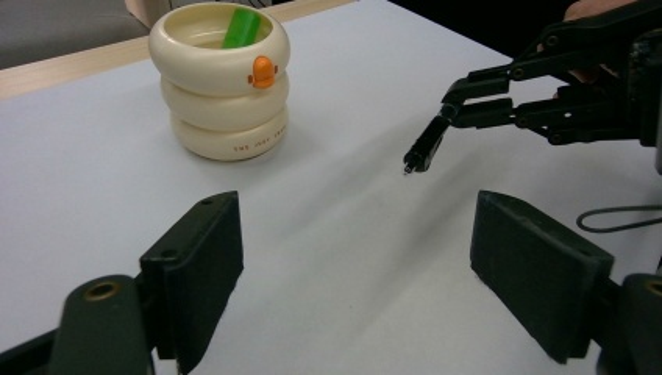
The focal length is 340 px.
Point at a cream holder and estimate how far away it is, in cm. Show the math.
Position in the image: (224, 85)
Edges: (161, 81), (288, 81)
Size in pixels = 288 - 161 = 127 px
Actual size: about 9.4 cm
Depth = focal length * actual size / size in pixels = 340 * 9.4 / 127 = 25.2 cm
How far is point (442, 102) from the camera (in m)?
0.23
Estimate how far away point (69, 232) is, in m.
0.23
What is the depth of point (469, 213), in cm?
28.6
